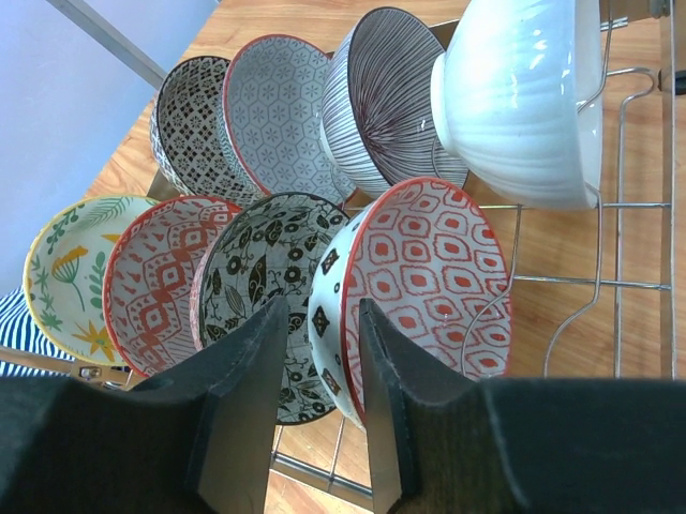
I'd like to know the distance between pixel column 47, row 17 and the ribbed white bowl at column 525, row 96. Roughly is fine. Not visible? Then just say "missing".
26 inches

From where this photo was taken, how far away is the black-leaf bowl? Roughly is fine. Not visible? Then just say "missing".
10 inches

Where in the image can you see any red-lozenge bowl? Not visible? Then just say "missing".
column 423, row 278

